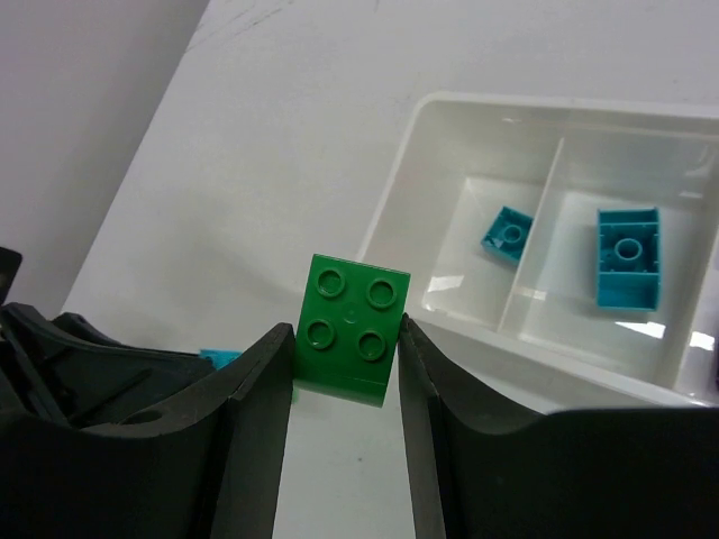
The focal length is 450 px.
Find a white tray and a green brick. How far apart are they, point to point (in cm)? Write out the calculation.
White tray: at (555, 160), depth ≈ 26.3 cm
Green brick: at (353, 305), depth ≈ 14.0 cm
Gap across the image ≈ 14.1 cm
Depth gap = 26.3 - 14.0 = 12.3 cm
Total distance = √(gap across the image² + depth gap²) = √(14.1² + 12.3²) = 18.7 cm
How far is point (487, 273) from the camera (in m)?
0.329
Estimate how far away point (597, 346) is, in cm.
28.3
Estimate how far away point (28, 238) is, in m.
0.581
